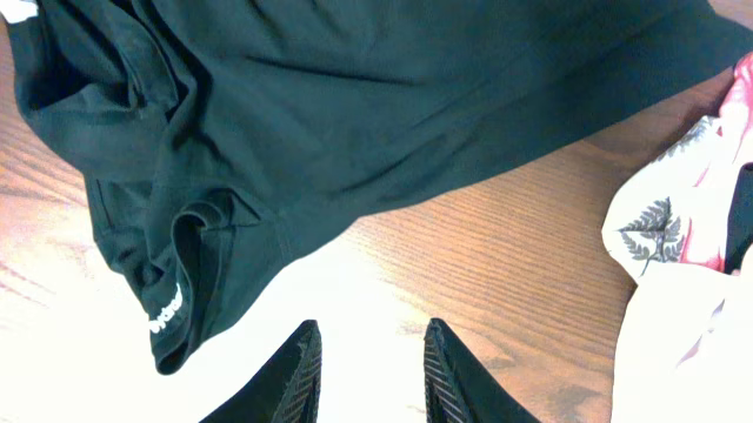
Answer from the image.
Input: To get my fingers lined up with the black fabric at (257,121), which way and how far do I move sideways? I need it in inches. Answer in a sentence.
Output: For the fingers to line up with the black fabric at (257,121), the hand should shift 3.8 inches left.
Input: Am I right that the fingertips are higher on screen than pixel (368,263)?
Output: No.
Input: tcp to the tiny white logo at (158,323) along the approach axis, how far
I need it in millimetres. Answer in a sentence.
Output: Moving straight along its axis, the tool tip reaches the level of the tiny white logo at (158,323) after 161 millimetres.
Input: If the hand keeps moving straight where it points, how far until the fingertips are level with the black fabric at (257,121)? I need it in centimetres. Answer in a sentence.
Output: The axial distance from the jaws to the black fabric at (257,121) is 23.8 centimetres.
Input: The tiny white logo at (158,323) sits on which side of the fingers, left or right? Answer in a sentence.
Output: To reach the tiny white logo at (158,323), the hand has to go left.
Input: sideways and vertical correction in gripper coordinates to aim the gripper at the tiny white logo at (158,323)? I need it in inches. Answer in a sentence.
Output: In the tool frame, pointing the fingers straight at the tiny white logo at (158,323) calls for a shift of 6.7 inches left and 5.3 inches down.
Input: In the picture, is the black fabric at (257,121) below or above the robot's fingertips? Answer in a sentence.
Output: In the picture, the black fabric at (257,121) is above the robot's fingertips.
